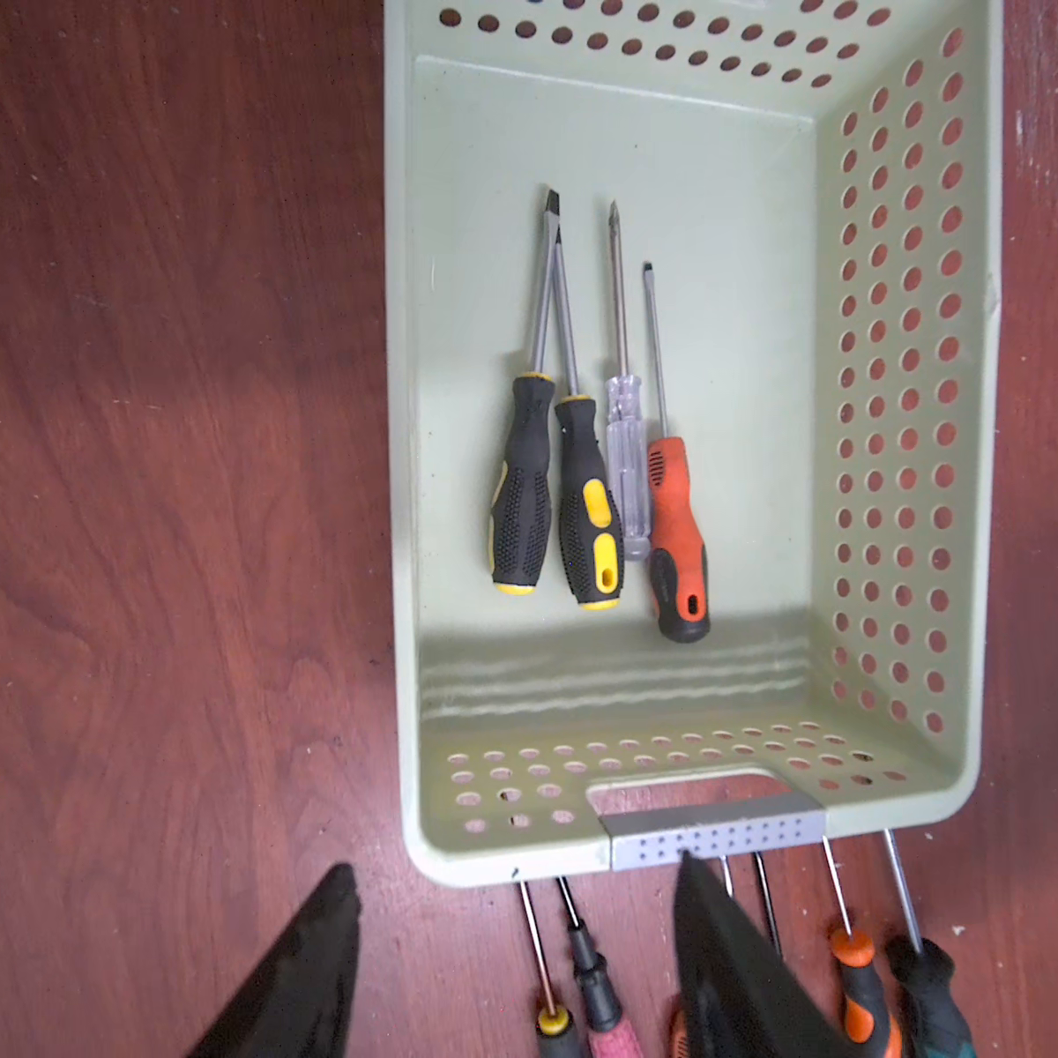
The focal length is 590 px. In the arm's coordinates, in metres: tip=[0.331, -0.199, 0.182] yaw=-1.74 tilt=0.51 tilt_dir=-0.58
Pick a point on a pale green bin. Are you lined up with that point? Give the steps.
Pale green bin: at (898, 412)
Going straight down, the gripper lands at: (443, 659)
Gap right in the image: about 0.188 m
Gap up in the image: about 0.097 m
Image right, in the arm's axes = (cos(yaw), sin(yaw)) = (cos(-1.74), sin(-1.74)) = (-0.168, -0.986)
Image up, in the arm's axes = (-sin(yaw), cos(yaw)) = (0.986, -0.168)
Move = gap right * image right + gap up * image up = 0.188 * (-0.168, -0.986) + 0.097 * (0.986, -0.168) = (0.064, -0.202) m
New position = tip + move = (0.331, -0.199) + (0.064, -0.202) = (0.395, -0.401) m
Length of the move = sqrt(0.064^2 + (-0.202)^2) = 0.212 m
Lined up (within 0.02 m)? 0.212 >= 0.02, so no
